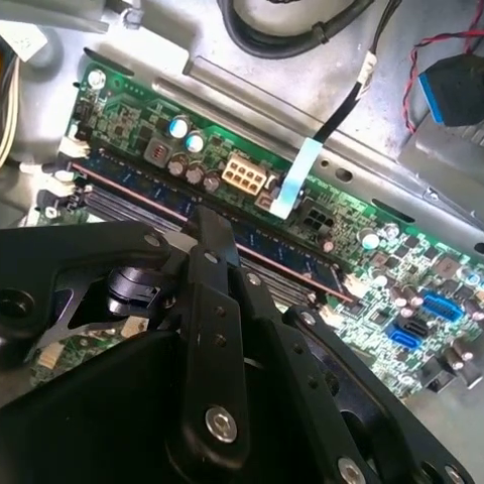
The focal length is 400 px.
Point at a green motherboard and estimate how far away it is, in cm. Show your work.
Location: (403, 296)
Edge pixels: (83, 79), (461, 341)
Span in pixels = sqrt((461 - 83)^2 + (341 - 79)^2) = 460 px
Real span: about 23.9 cm
Depth = focal length * real span / span in pixels = 400 * 23.9 / 460 = 20.8 cm
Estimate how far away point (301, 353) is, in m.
0.089
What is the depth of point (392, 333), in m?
0.214
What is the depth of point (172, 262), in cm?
11.6
